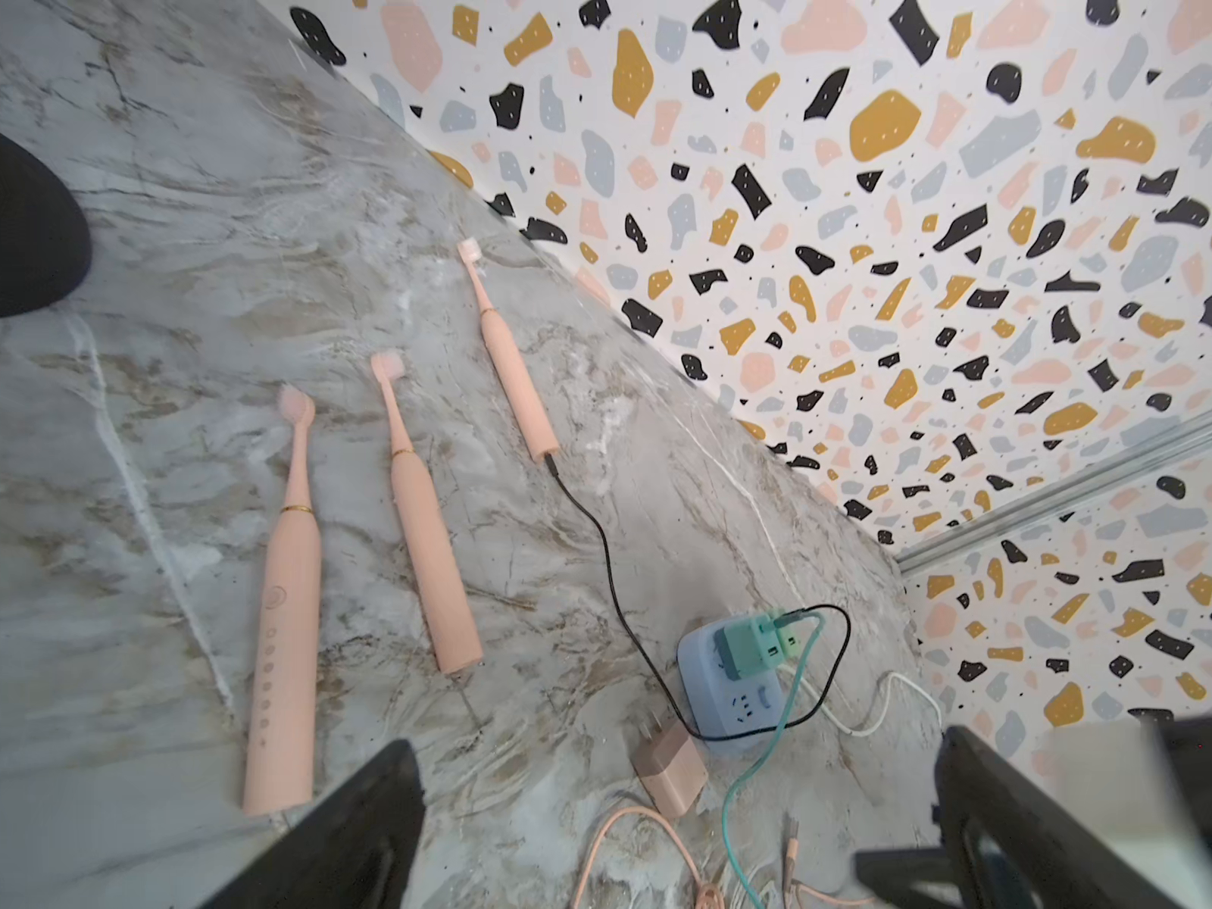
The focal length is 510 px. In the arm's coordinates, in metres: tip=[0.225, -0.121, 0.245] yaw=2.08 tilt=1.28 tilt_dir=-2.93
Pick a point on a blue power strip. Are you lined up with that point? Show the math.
Blue power strip: at (710, 693)
Going straight down, the gripper lands at: (305, 855)
Error right in the picture ≈ 0.239 m
Error up in the picture ≈ 0.110 m
Picture right, in the arm's axes = (cos(yaw), sin(yaw)) = (cos(2.08), sin(2.08)) = (-0.487, 0.873)
Picture up, in the arm's axes = (-sin(yaw), cos(yaw)) = (-0.873, -0.487)
Move = error right * picture right + error up * picture up = 0.239 * (-0.487, 0.873) + 0.110 * (-0.873, -0.487) = (-0.212, 0.155) m
Goal = tip + move = (0.225, -0.121) + (-0.212, 0.155) = (0.013, 0.034) m
Length of the move = sqrt((-0.212)^2 + 0.155^2) = 0.263 m
Lined up (within 0.02 m)? 0.263 >= 0.02, so no
